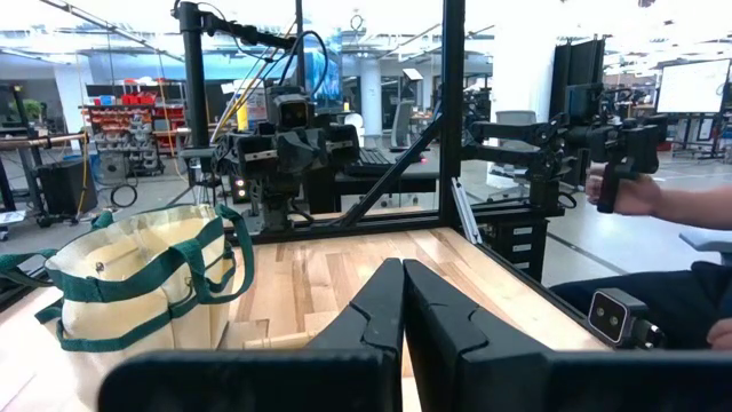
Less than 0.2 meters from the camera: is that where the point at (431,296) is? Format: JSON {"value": true}
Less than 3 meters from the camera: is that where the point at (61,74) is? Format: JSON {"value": false}
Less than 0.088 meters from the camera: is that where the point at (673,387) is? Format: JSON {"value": true}
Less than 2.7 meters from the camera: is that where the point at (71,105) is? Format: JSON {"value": false}
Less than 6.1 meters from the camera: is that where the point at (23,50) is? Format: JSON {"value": true}
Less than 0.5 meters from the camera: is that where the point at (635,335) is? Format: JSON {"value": true}
